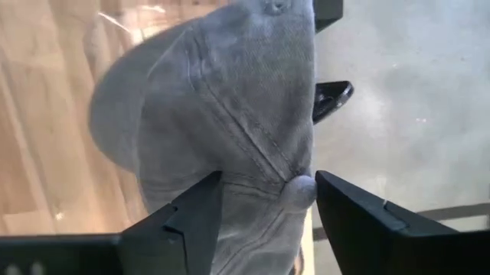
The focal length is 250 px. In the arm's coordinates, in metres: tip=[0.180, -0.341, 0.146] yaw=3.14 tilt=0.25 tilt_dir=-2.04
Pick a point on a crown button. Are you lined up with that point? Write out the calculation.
Crown button: at (301, 189)
Where the gripper would land: (272, 180)
Offset right in the image ≈ 0.009 m
Offset up in the image ≈ 0.000 m
Image right, in the arm's axes = (cos(yaw), sin(yaw)) = (cos(3.14), sin(3.14)) = (-1.000, 0.002)
Image up, in the arm's axes = (-sin(yaw), cos(yaw)) = (-0.002, -1.000)
Move = offset right × image right + offset up × image up = 0.009 × (-1.000, 0.002) + 0.000 × (-0.002, -1.000) = (-0.009, 0.000) m
Goal = tip + move = (0.180, -0.341) + (-0.009, 0.000) = (0.171, -0.341) m
Length of the move = √((-0.009)² + 0.000²) = 0.009 m
Lined up (within 0.02 m)? 0.009 < 0.02, so yes
